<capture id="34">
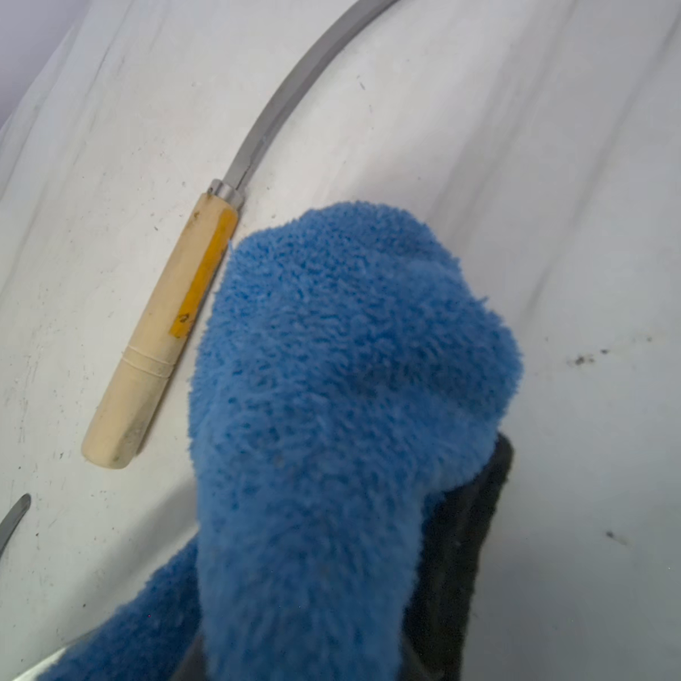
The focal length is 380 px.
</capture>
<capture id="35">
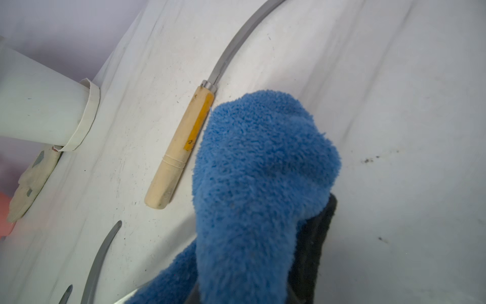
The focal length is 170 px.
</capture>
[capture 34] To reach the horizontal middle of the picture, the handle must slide right.
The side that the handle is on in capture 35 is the left.
